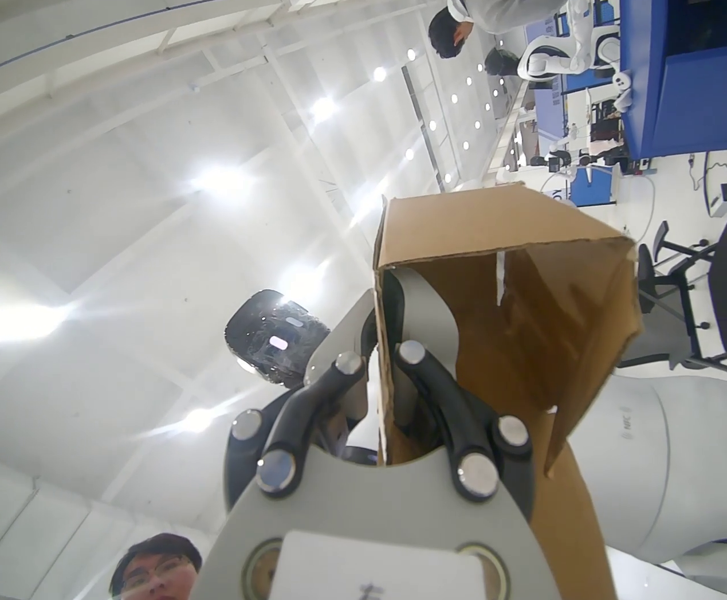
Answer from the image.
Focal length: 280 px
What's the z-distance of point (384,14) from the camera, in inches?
About 186.2 in from the camera.
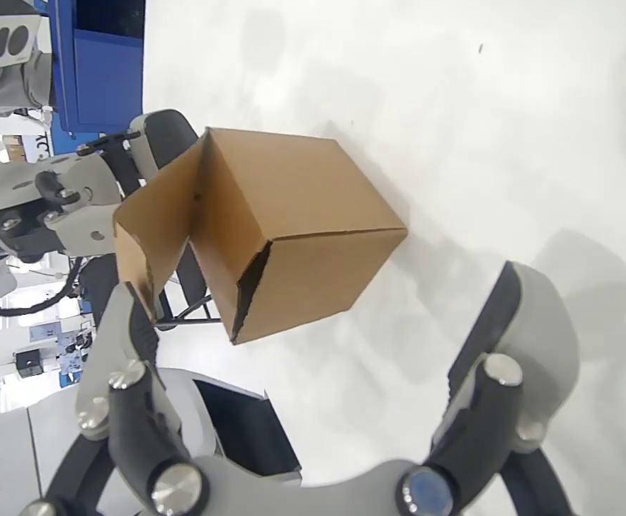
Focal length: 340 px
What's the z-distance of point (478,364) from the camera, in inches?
About 3.1 in from the camera.
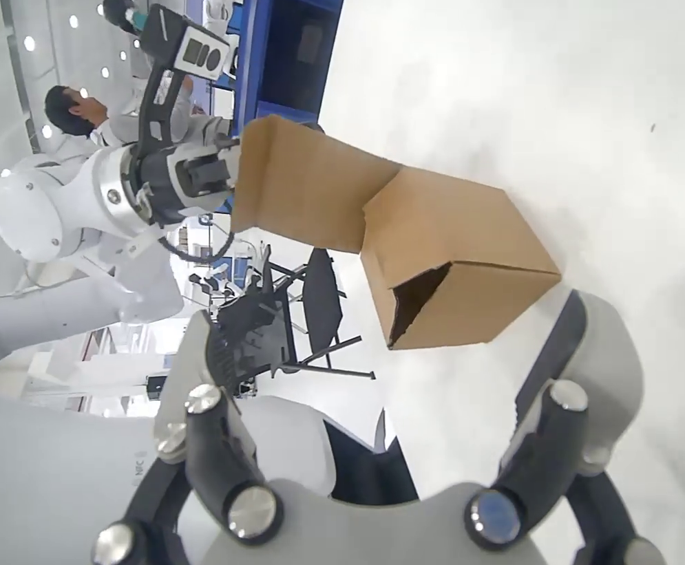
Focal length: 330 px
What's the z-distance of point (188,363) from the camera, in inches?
About 3.7 in from the camera.
